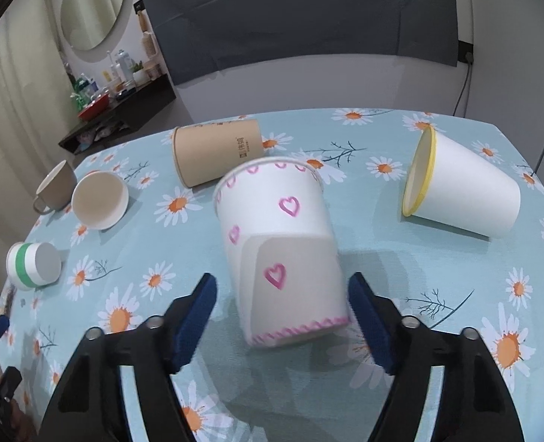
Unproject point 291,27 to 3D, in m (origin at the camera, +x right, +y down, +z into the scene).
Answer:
(0.060, -0.652, 0.570)

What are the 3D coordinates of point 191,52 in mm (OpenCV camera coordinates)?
(-331, -670, 697)

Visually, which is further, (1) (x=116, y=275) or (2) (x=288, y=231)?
(1) (x=116, y=275)

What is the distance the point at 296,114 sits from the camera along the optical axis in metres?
0.32

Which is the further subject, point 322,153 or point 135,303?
point 322,153

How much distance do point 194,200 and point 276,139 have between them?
128 millimetres

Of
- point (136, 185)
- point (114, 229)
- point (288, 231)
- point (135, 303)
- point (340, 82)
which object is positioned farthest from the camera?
point (340, 82)

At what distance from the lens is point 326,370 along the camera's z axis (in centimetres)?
10.9

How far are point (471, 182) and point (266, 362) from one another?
6.85 inches

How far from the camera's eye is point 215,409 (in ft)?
0.34

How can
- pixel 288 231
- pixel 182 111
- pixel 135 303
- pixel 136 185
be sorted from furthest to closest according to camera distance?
pixel 182 111 > pixel 136 185 > pixel 135 303 > pixel 288 231

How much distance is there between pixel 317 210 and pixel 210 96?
946 millimetres

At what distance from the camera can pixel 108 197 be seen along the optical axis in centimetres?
23.3

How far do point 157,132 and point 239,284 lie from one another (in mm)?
1228

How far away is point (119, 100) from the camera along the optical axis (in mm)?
708

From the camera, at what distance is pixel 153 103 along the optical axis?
2.502ft

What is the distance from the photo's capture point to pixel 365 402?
9.0 centimetres

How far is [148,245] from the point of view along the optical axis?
203 millimetres

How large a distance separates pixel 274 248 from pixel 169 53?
3.379 feet

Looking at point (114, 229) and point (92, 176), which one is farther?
point (114, 229)

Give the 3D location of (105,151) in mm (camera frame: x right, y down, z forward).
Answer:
(-427, -174, 454)

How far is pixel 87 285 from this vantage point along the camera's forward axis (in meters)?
0.18

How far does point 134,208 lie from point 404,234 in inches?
11.44
